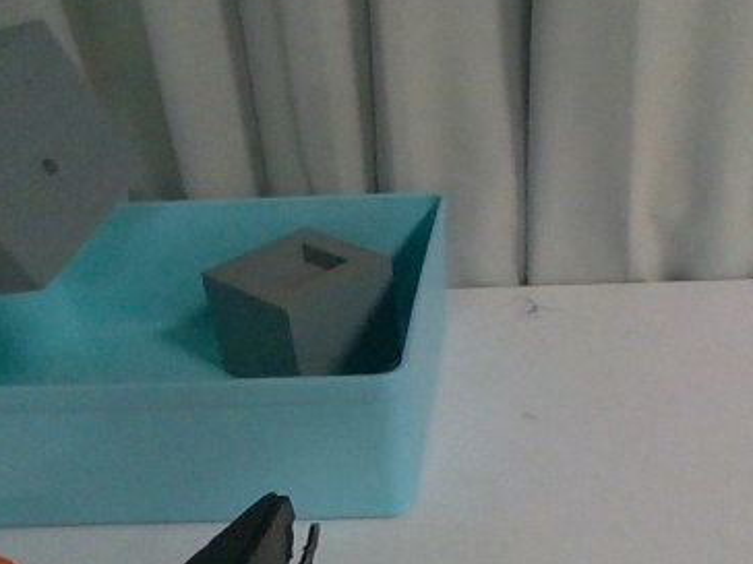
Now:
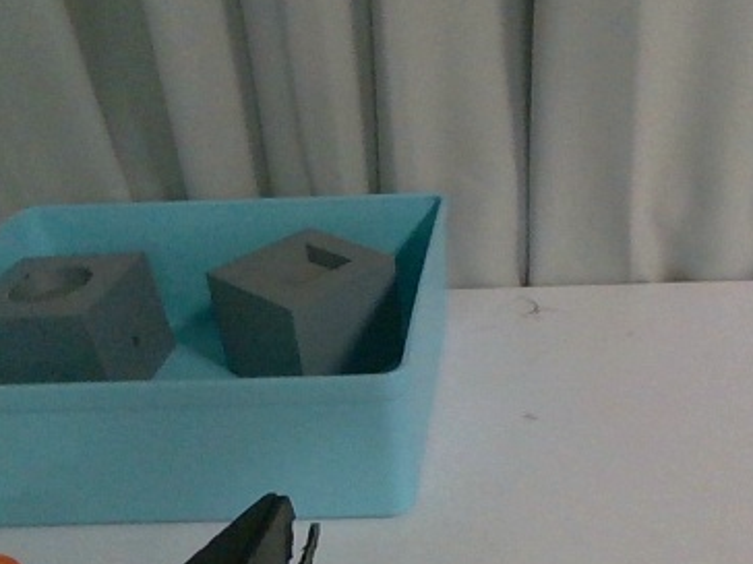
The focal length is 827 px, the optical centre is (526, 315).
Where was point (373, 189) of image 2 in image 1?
[371, 188]
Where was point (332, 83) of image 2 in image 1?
[329, 83]
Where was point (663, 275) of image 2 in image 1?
[661, 274]
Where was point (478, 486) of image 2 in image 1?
[477, 486]
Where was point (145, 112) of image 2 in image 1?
[143, 112]
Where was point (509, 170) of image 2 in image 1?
[508, 170]
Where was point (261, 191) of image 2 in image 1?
[259, 191]
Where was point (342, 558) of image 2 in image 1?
[341, 559]
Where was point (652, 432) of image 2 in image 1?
[652, 432]
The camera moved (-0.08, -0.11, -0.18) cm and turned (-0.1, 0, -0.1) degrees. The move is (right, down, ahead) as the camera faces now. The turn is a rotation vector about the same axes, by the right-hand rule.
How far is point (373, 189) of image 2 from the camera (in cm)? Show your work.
Same point in image 1: (371, 188)
Lens distortion: small
Corrected for the turn = (371, 188) rotated by (0.1, 0, 0.1) degrees = (371, 186)
Disparity in y = 186 - 189 = -3 px, too small to triangulate
Depth by eye ≈ 65.6 cm
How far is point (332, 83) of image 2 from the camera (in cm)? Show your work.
Same point in image 1: (329, 83)
Lens distortion: small
Corrected for the turn = (329, 83) rotated by (0.1, 0, 0.1) degrees = (329, 81)
Disparity in x = 329 - 332 = -3 px, too small to triangulate
Depth by eye ≈ 59.3 cm
